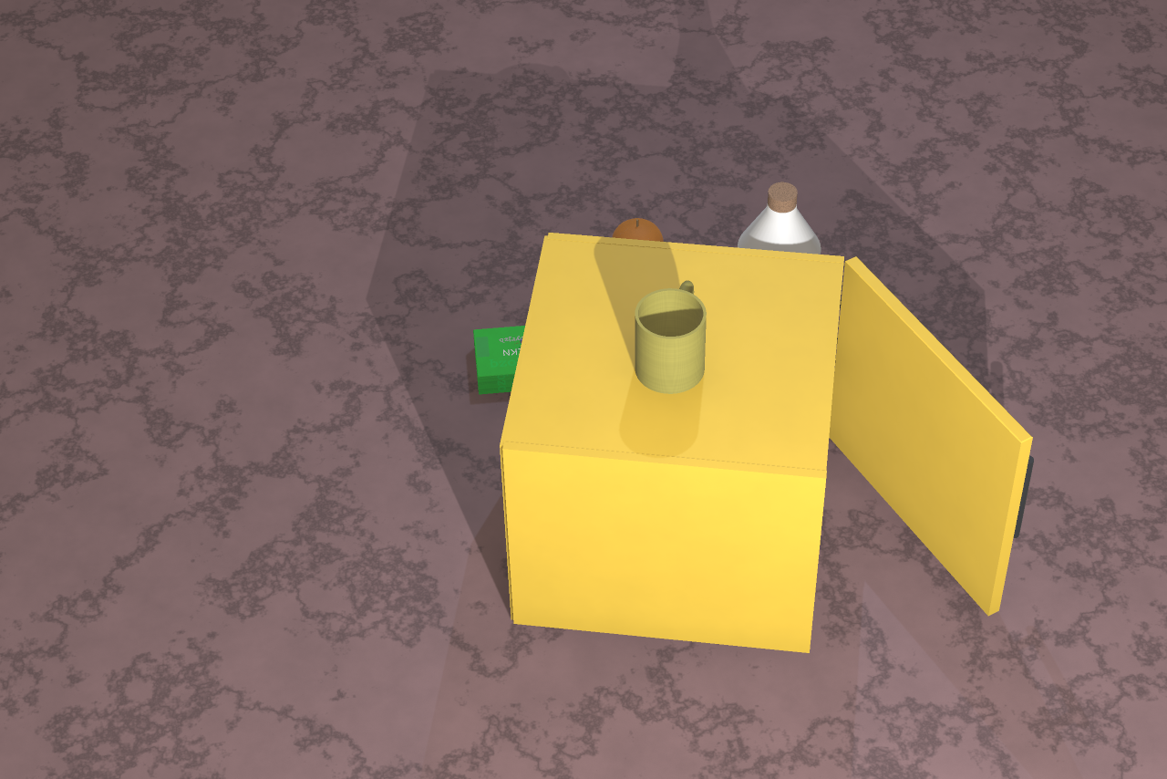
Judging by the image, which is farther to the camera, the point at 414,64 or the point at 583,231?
the point at 414,64

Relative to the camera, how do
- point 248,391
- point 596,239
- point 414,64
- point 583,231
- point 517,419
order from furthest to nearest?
point 414,64 → point 583,231 → point 248,391 → point 596,239 → point 517,419

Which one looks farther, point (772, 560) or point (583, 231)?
point (583, 231)

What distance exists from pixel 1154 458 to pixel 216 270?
1116 mm

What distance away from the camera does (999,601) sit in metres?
2.31

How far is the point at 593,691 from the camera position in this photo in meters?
2.27

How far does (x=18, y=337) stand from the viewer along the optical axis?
2.63 metres

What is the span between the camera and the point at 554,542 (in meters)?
2.22

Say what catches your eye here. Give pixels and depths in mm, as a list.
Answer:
- mug (670, 339): 2121 mm

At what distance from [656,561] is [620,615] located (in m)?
0.10

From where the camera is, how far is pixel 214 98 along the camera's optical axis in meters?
2.92

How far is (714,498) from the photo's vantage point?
214.1 cm

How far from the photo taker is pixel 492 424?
8.270 feet

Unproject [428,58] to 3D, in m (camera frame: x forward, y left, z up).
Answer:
(2.968, 0.206, 0.437)

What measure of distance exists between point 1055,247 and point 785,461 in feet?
2.42

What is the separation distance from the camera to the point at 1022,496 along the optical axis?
2248mm

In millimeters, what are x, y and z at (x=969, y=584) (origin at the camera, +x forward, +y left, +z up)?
(2332, -401, -202)

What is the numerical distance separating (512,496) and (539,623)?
0.659 ft
